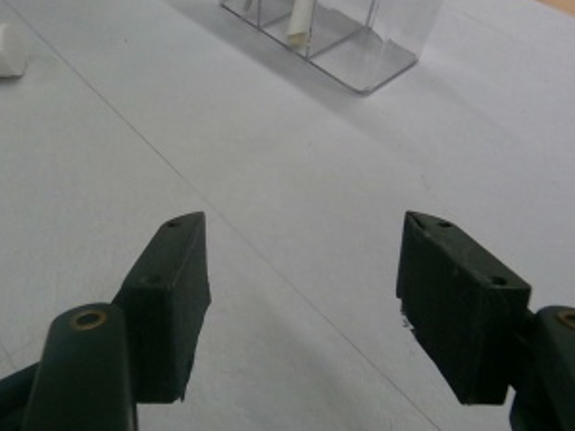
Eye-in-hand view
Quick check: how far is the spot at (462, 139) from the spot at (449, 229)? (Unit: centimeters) 14.8 cm.
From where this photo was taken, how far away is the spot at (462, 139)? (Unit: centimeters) 22.3 cm.
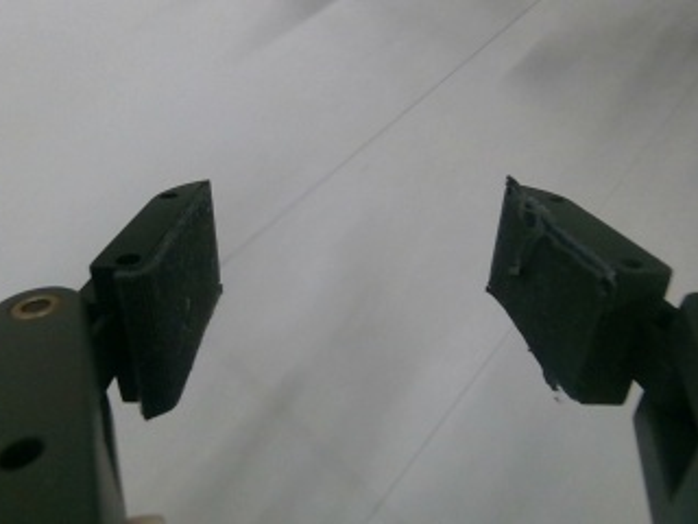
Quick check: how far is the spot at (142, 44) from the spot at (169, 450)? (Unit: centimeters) 19.3 cm.
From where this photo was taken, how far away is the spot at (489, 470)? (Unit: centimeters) 14.4 cm.
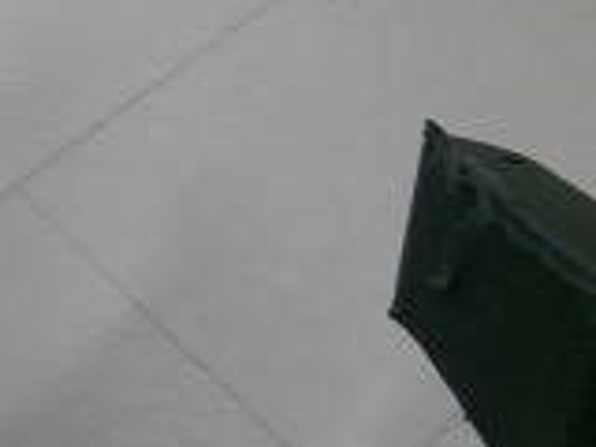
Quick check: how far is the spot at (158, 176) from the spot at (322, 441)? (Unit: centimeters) 6.3 cm.
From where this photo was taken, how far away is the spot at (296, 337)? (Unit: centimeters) 15.9 cm.
